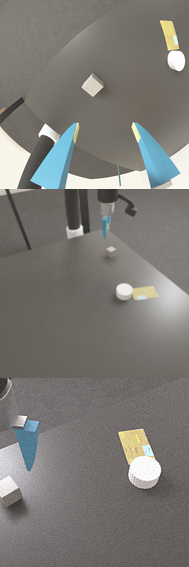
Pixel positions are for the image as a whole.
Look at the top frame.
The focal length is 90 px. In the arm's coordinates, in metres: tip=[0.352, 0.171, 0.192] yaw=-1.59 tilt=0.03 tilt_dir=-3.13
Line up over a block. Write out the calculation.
Block: pixel (92, 85)
Spot straight below the gripper: (102, 89)
Offset right in the picture ≈ -0.021 m
Offset up in the picture ≈ 0.023 m
Picture right, in the arm's axes = (cos(yaw), sin(yaw)) = (cos(-1.59), sin(-1.59)) = (-0.019, -1.000)
Picture up, in the arm's axes = (-sin(yaw), cos(yaw)) = (1.000, -0.019)
Move = offset right × picture right + offset up × picture up = -0.021 × (-0.019, -1.000) + 0.023 × (1.000, -0.019) = (0.023, 0.021) m
New position = tip + move = (0.352, 0.171) + (0.023, 0.021) = (0.375, 0.192) m
Distance to move = √(0.023² + 0.021²) = 0.031 m
Already lined up (within 0.02 m)? 0.031 ≥ 0.02, so no
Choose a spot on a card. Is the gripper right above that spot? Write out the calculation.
Card: pixel (169, 35)
Spot straight below the gripper: (102, 89)
Offset right in the picture ≈ 0.183 m
Offset up in the picture ≈ 0.168 m
Picture right, in the arm's axes = (cos(yaw), sin(yaw)) = (cos(-1.59), sin(-1.59)) = (-0.019, -1.000)
Picture up, in the arm's axes = (-sin(yaw), cos(yaw)) = (1.000, -0.019)
Move = offset right × picture right + offset up × picture up = 0.183 × (-0.019, -1.000) + 0.168 × (1.000, -0.019) = (0.165, -0.186) m
New position = tip + move = (0.352, 0.171) + (0.165, -0.186) = (0.517, -0.015) m
Distance to move = √(0.165² + (-0.186)²) = 0.249 m
Lined up (within 0.02 m)? 0.249 ≥ 0.02, so no
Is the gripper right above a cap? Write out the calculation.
Cap: pixel (176, 60)
Spot straight below the gripper: (102, 89)
Offset right in the picture ≈ 0.189 m
Offset up in the picture ≈ 0.099 m
Picture right, in the arm's axes = (cos(yaw), sin(yaw)) = (cos(-1.59), sin(-1.59)) = (-0.019, -1.000)
Picture up, in the arm's axes = (-sin(yaw), cos(yaw)) = (1.000, -0.019)
Move = offset right × picture right + offset up × picture up = 0.189 × (-0.019, -1.000) + 0.099 × (1.000, -0.019) = (0.095, -0.191) m
New position = tip + move = (0.352, 0.171) + (0.095, -0.191) = (0.447, -0.020) m
Distance to move = √(0.095² + (-0.191)²) = 0.213 m
Lined up (within 0.02 m)? 0.213 ≥ 0.02, so no
